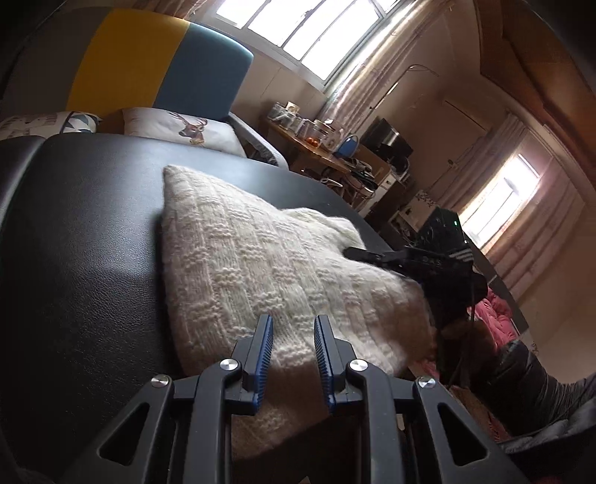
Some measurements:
[INFO] the point at (127, 315) depth (from camera): 13.7 cm.
[INFO] estimated depth of the point at (398, 121): 211.9 cm.
[INFO] extra depth of the point at (469, 154) over the point at (143, 125): 146.4 cm.
[INFO] nearest to cam (the point at (222, 422)|the point at (466, 115)): The point at (222, 422).
[INFO] the point at (123, 129) z distance from camera: 54.7 cm.
[INFO] spatial distance the point at (466, 115) to the point at (127, 315): 343.1 cm.
